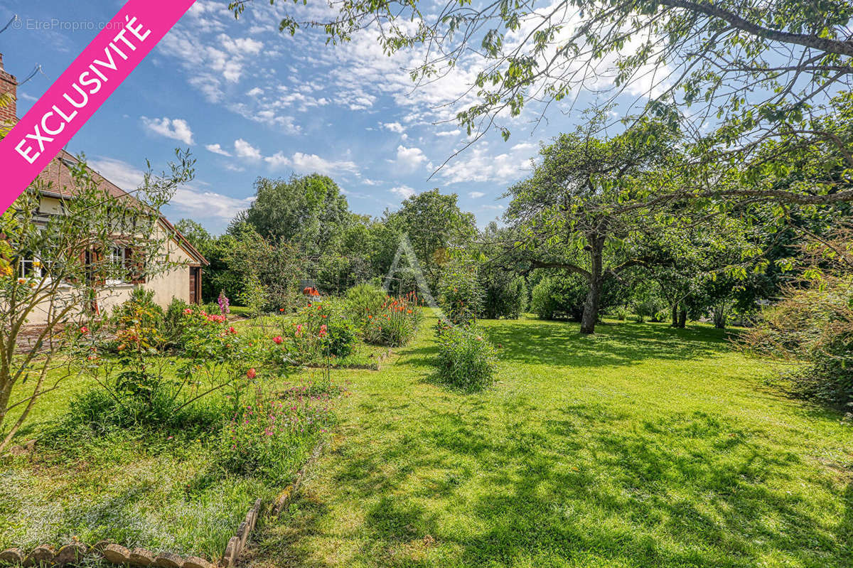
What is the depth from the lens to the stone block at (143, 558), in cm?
192.7
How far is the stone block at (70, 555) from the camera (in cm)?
195.1
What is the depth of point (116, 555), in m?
1.927
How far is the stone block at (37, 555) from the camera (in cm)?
192.9
